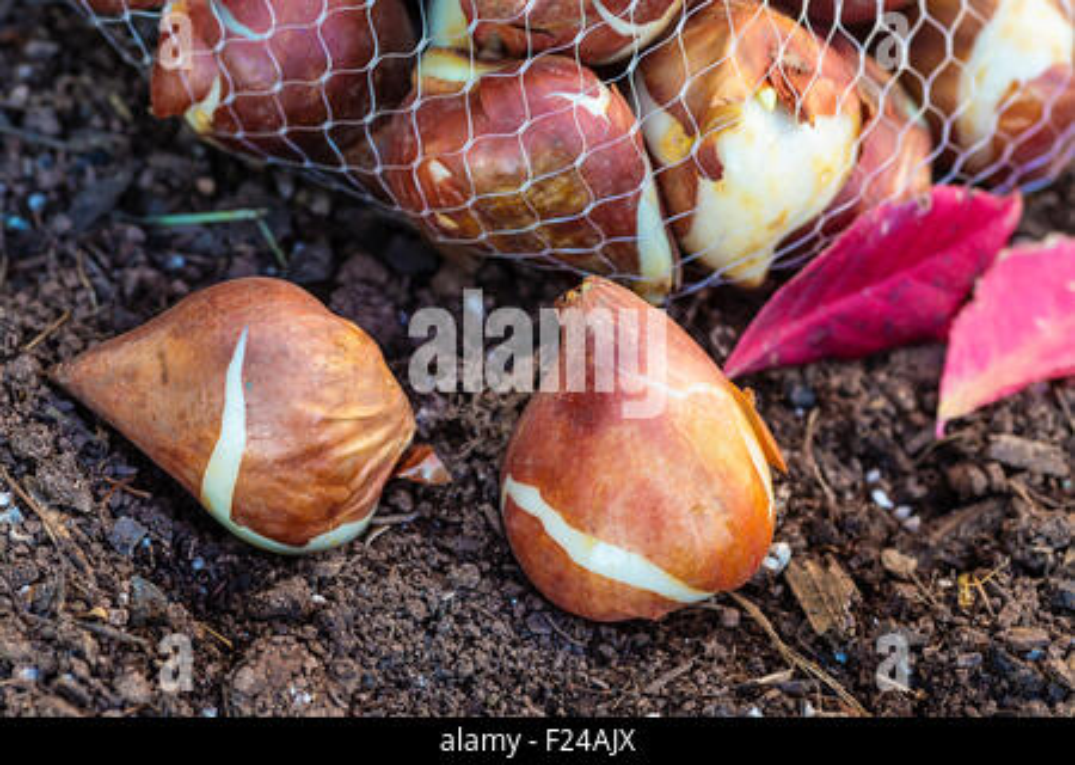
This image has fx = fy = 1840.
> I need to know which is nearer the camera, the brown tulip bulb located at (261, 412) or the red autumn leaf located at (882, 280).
the brown tulip bulb
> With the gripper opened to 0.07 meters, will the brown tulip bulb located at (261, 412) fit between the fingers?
yes
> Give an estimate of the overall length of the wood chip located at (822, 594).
0.011 meters
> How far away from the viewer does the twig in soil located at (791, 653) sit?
0.238 meters
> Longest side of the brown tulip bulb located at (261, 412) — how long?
0.047 meters
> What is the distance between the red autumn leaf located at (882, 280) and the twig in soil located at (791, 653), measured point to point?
0.062 meters
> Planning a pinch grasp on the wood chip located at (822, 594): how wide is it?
0.007 meters
